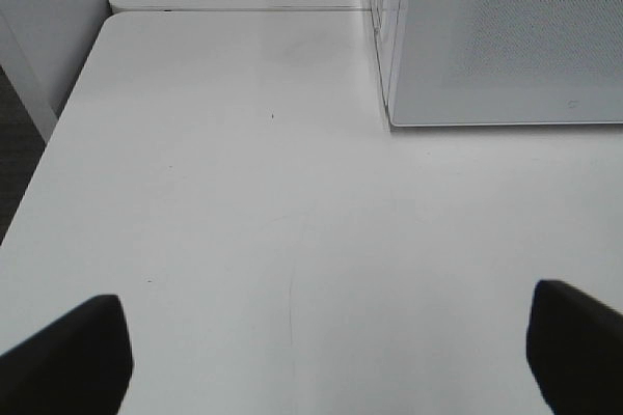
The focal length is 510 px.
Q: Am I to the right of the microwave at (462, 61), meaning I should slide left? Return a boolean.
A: False
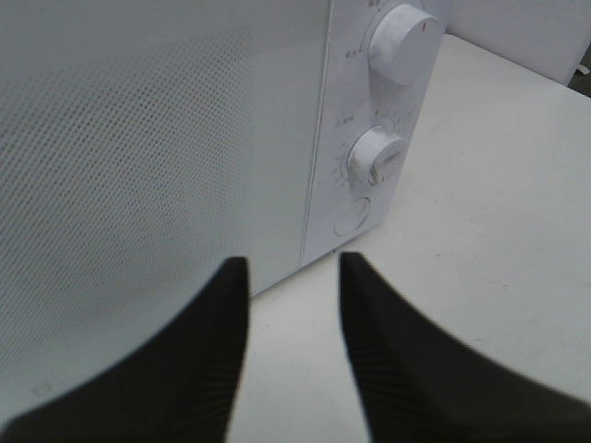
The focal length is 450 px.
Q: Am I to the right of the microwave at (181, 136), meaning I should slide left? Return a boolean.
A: True
